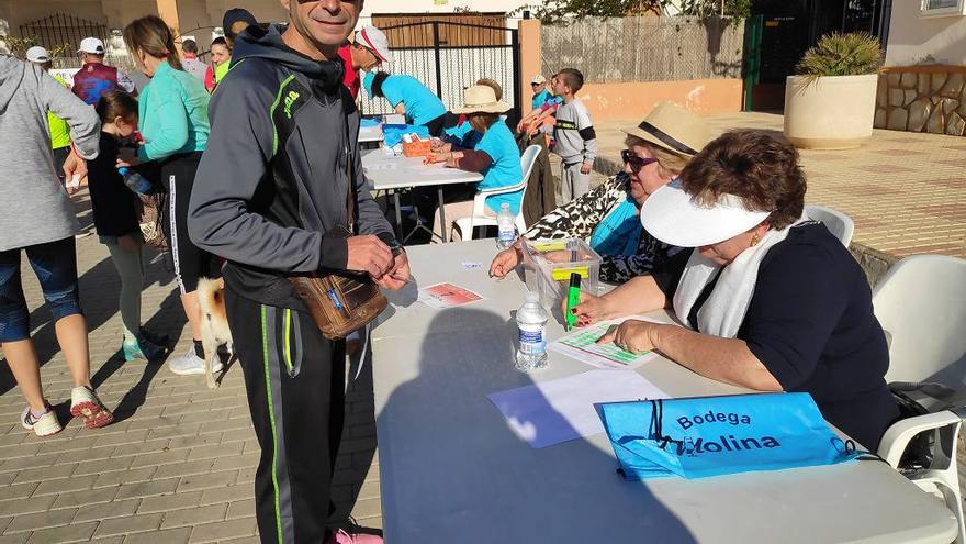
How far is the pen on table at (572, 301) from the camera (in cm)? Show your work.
Edge pixels: (575, 272), (569, 330)
Real span ≈ 19.5 cm
Apparent span = √((575 − 569)² + (330 − 272)²) = 58 px
Focal length ≈ 640 px
Depth = focal length × real span / apparent span = 640 × 19.5 / 58 = 215.2 cm
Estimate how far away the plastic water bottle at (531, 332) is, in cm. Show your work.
Edge pixels: (531, 292), (531, 371)
Real span ≈ 22.3 cm
Apparent span = 371 − 292 = 79 px
Depth = focal length × real span / apparent span = 640 × 22.3 / 79 = 180.7 cm
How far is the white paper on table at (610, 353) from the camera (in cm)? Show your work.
Edge pixels: (556, 352), (652, 352)
Real span ≈ 28.6 cm
Apparent span = 652 − 556 = 96 px
Depth = focal length × real span / apparent span = 640 × 28.6 / 96 = 190.7 cm
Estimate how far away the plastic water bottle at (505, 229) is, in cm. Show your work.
Edge pixels: (506, 203), (506, 248)
Real span ≈ 22.8 cm
Apparent span = 248 − 203 = 45 px
Depth = focal length × real span / apparent span = 640 × 22.8 / 45 = 324.3 cm
